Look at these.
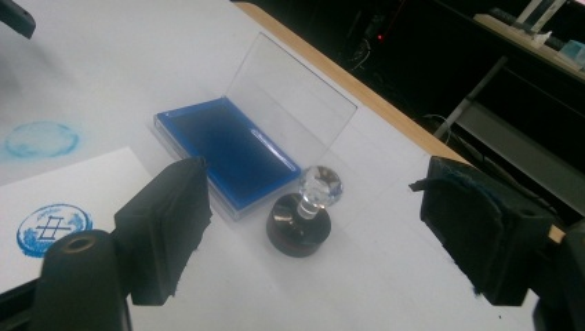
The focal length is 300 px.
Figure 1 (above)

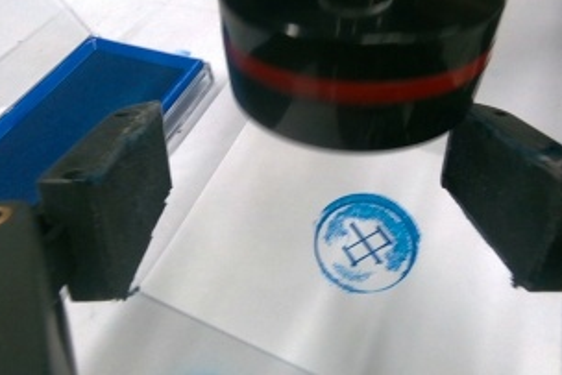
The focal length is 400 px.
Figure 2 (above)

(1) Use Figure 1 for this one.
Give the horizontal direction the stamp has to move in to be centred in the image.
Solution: right
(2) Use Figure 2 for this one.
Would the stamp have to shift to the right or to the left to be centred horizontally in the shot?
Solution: left
